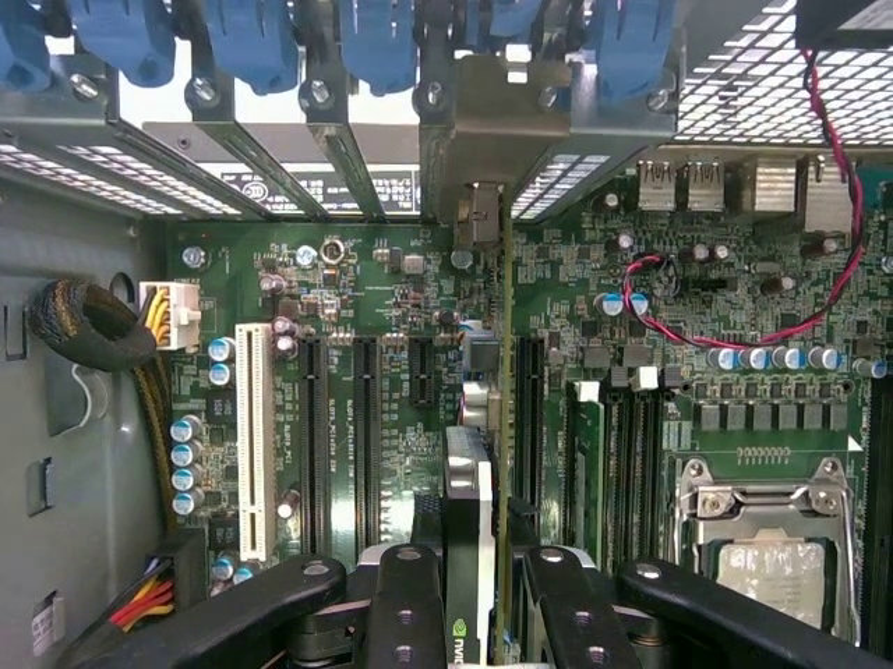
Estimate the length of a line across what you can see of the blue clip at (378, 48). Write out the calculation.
Real span ~ 1.2 cm
Opposite edges: (342, 48), (416, 48)
Span in pixels = 416 - 342 = 74 px
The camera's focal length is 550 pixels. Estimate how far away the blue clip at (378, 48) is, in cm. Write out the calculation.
Depth = focal length * real span / span in pixels = 550 * 1.2 / 74 = 8.9 cm
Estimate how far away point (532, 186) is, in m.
0.142
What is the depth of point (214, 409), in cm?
20.5
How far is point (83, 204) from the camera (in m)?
0.163
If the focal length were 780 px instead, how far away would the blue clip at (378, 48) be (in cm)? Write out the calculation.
Depth = focal length * real span / span in pixels = 780 * 1.2 / 74 = 12.6 cm
